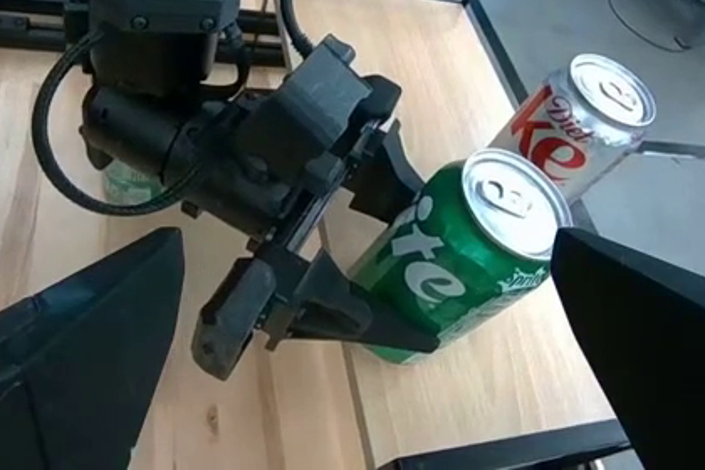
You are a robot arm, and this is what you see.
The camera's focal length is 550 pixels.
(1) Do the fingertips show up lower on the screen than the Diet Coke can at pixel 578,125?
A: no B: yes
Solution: B
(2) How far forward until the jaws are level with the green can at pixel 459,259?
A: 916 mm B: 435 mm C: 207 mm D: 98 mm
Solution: D
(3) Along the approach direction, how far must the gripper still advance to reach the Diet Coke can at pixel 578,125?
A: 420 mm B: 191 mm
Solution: B
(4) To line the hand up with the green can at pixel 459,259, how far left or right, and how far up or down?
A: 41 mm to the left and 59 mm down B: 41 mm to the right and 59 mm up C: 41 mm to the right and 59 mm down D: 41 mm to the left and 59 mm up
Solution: C
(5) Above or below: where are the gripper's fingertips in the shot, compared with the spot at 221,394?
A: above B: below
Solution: A
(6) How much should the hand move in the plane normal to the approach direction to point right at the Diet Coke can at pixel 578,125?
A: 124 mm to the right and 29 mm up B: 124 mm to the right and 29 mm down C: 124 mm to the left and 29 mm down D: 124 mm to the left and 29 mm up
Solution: B
